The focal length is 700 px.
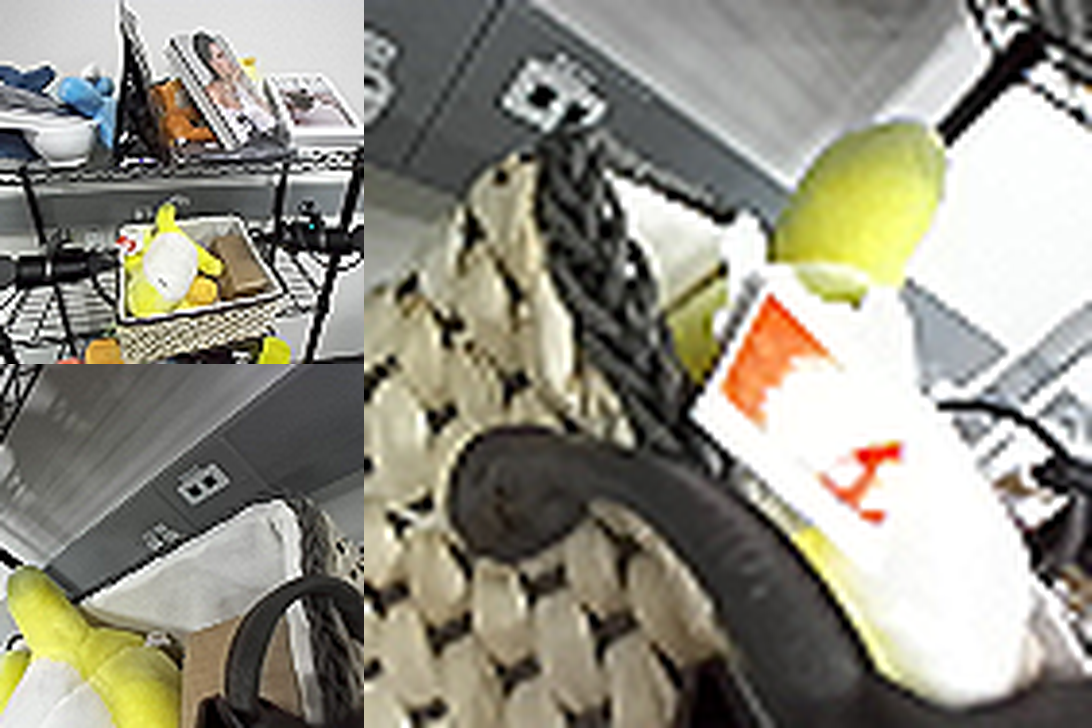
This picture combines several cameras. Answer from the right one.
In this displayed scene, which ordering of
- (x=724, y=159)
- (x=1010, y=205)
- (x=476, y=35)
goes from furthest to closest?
(x=1010, y=205) → (x=724, y=159) → (x=476, y=35)

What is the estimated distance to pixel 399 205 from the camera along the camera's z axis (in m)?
0.470

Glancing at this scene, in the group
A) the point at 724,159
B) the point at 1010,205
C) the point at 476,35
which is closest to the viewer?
the point at 476,35

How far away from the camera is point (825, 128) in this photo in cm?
69.0

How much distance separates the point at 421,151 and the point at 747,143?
32.2 centimetres

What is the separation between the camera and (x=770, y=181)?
0.636 metres

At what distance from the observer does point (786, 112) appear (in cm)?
64.4

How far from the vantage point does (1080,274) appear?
4.514 ft

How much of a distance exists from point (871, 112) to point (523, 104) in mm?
399

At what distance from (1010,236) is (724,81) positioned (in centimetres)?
63.7

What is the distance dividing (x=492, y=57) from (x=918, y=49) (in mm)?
446

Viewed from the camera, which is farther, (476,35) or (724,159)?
(724,159)

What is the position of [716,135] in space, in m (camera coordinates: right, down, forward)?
(-0.012, -0.198, 0.612)

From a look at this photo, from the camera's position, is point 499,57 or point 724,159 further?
point 724,159

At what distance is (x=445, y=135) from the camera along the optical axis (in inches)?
16.01

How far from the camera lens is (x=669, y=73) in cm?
54.0

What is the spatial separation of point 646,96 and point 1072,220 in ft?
2.839

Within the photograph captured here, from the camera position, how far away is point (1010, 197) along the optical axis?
970 millimetres

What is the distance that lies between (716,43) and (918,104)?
0.283 meters

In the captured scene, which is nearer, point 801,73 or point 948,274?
point 801,73

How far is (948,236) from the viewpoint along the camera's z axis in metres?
0.946

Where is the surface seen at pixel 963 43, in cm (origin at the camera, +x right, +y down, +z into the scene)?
(22.6, -31.2, 71.7)

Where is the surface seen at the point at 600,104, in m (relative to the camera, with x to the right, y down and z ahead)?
(-0.087, -0.175, 0.465)
